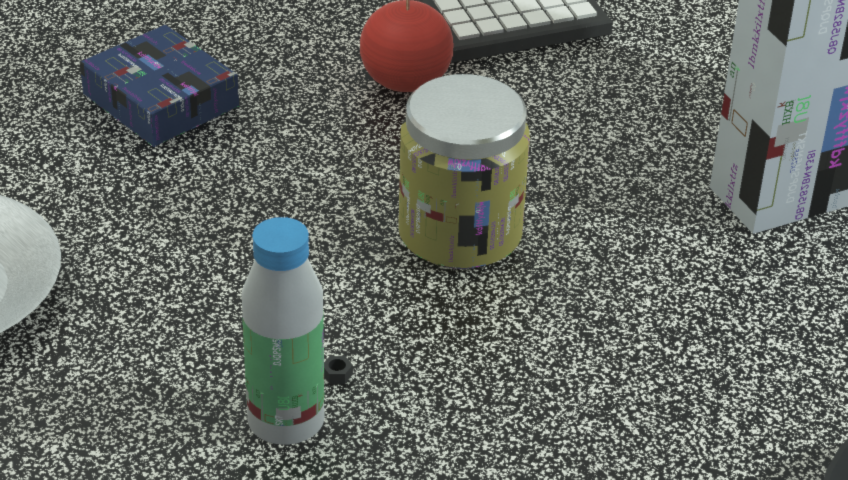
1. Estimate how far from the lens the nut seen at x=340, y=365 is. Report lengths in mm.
1111
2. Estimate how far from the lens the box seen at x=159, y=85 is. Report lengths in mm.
1289
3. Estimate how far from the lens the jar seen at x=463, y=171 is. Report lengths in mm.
1132
